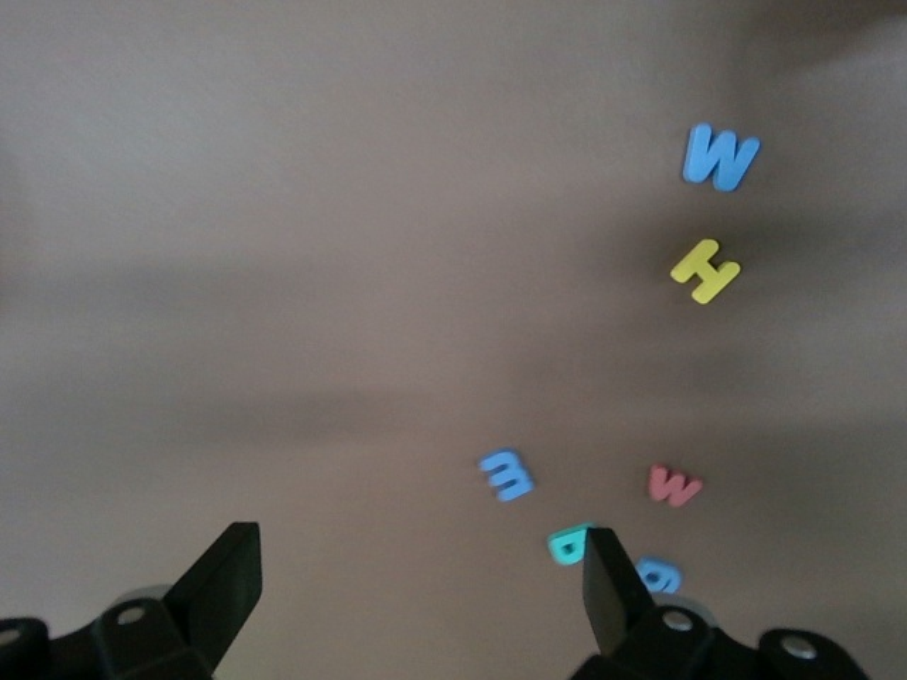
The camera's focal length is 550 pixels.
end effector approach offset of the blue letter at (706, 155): 168 mm
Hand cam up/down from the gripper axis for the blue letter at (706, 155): up
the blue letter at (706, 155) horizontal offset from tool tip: right: 155 mm
